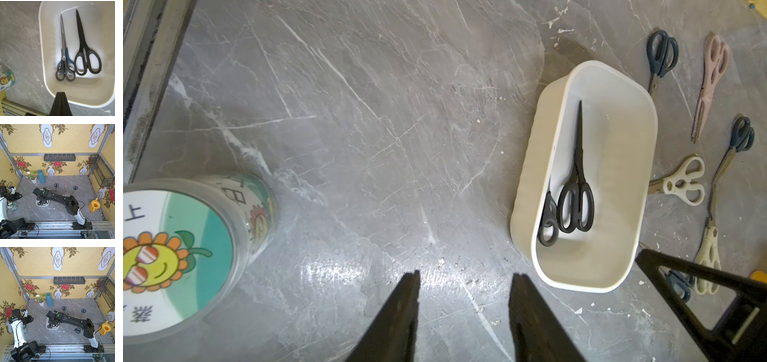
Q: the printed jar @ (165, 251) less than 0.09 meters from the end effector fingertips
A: No.
